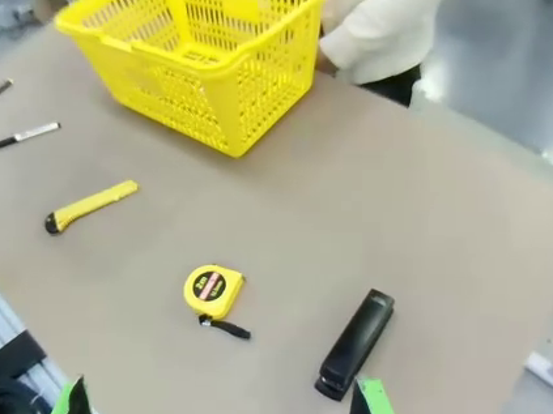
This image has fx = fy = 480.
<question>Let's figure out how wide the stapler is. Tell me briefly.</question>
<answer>The real width of the stapler is roughly 3.6 centimetres.</answer>
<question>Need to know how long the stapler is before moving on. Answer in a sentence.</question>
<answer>From one end to the other, the stapler is roughly 12.1 centimetres.</answer>
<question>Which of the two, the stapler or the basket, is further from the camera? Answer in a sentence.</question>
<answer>Comparing how far the stapler and the basket are from the camera, the farther is the basket.</answer>
